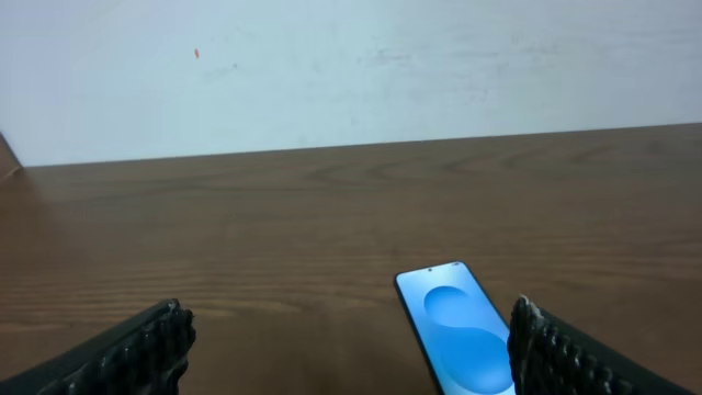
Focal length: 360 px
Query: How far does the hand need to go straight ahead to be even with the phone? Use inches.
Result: approximately 5.6 inches
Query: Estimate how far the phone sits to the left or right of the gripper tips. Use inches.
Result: right: 3.5 inches
